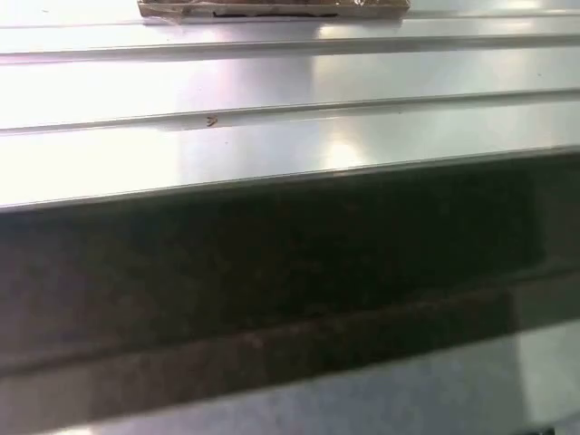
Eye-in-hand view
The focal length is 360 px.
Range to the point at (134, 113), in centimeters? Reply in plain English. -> In camera coordinates, the point at (134, 113) has a depth of 18.5 centimeters.
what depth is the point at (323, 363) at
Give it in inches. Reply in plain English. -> The point at (323, 363) has a depth from the camera of 6.6 inches.
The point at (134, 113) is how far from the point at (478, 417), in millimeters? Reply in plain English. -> As the crow flies, the point at (478, 417) to the point at (134, 113) is 236 millimeters.
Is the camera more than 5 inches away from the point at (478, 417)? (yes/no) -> Yes
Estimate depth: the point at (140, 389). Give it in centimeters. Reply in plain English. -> Relative to the camera, the point at (140, 389) sits at a depth of 15.8 centimeters.
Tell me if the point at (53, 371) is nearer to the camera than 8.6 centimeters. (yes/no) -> No
